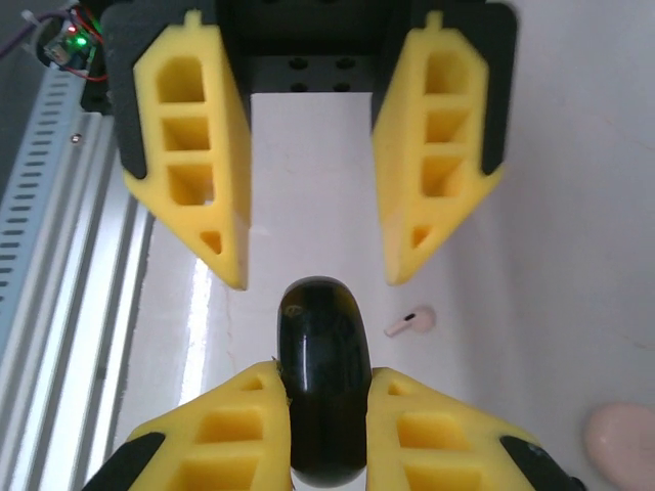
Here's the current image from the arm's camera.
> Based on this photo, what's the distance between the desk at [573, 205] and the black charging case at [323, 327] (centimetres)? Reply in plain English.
Straight-line distance, the desk to the black charging case: 29.8 centimetres.
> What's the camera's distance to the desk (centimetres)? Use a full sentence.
The depth at the desk is 30.5 centimetres.
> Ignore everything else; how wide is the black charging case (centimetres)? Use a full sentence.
From the image, the width of the black charging case is estimated at 1.8 centimetres.
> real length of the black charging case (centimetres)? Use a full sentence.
The real-world length of the black charging case comes to approximately 4.0 centimetres.
